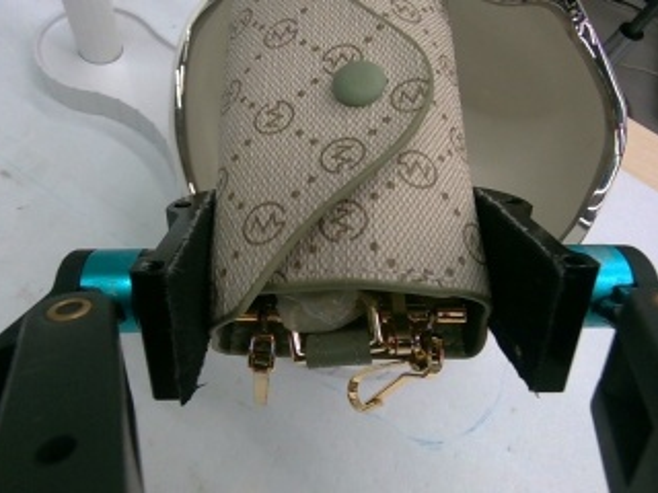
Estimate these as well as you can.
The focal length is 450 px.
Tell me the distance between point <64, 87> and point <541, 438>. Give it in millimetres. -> 260
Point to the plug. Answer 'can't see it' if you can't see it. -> can't see it
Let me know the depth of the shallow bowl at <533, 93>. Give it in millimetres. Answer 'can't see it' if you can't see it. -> 133
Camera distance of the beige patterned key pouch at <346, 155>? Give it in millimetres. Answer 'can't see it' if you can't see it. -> 90
